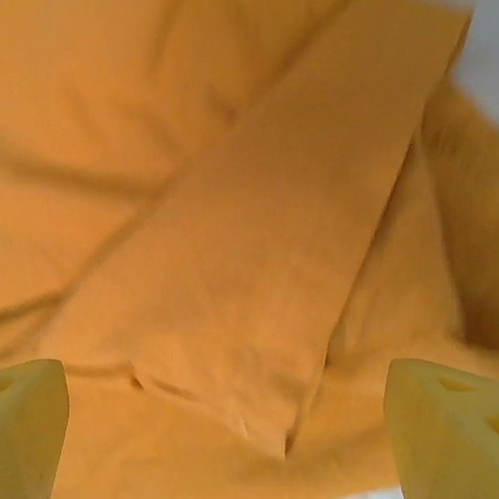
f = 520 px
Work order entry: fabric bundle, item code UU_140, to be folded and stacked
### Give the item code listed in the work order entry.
UU_140

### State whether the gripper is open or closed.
The gripper is open.

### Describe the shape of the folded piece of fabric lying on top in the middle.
a long strip with angled ends

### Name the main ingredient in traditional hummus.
chickpeas

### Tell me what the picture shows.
A folded, slightly wrinkled orange-yellow piece of fabric lies on a pale surface, with two yellow gripper fingers at the lower edges of the view.

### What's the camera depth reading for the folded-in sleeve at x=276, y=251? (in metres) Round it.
0.19 metres

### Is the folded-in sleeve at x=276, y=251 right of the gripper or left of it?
Right

